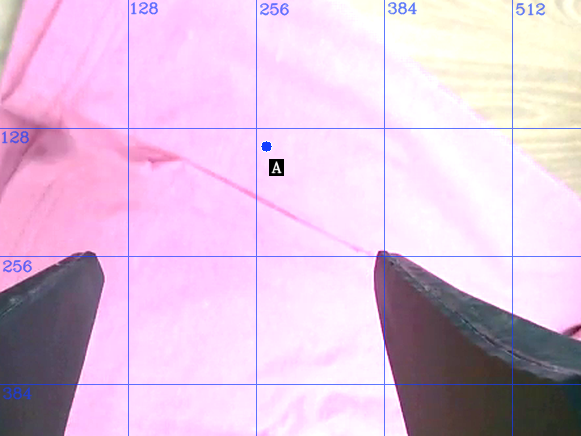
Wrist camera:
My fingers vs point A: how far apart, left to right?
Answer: 1.1 centimeters to the right
